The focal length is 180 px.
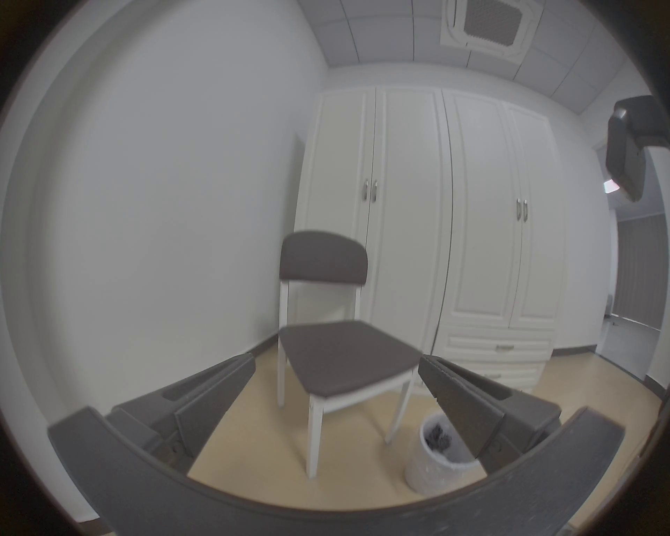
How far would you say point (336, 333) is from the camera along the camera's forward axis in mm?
619

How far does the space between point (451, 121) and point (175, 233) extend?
1383 mm

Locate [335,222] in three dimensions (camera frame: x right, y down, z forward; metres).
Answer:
(0.004, -0.235, 0.896)

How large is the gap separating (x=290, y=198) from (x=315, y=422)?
51.56 inches

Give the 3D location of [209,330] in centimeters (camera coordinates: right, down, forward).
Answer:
(-57.6, 28.7, 71.0)

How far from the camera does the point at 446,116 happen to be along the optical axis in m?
0.693

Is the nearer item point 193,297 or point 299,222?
point 193,297

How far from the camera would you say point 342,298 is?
902 mm

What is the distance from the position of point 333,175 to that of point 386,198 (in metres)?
0.306

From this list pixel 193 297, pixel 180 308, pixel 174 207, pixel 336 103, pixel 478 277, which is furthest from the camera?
pixel 336 103

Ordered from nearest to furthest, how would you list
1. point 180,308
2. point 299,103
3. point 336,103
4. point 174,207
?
point 174,207
point 180,308
point 336,103
point 299,103

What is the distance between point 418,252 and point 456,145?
0.605 meters

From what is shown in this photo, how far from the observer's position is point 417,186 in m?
0.773

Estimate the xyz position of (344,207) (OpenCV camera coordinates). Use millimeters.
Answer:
(49, -308, 878)

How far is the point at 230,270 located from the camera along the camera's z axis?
0.819 m

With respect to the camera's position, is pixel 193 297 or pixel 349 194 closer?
pixel 193 297

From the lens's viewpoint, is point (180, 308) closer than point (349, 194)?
Yes

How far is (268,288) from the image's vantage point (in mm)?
1139

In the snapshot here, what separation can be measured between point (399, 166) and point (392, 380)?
0.901 metres

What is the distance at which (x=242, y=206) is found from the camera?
83.7 cm

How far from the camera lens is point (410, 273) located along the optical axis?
0.805m

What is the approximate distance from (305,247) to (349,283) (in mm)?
245

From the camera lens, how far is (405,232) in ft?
2.636
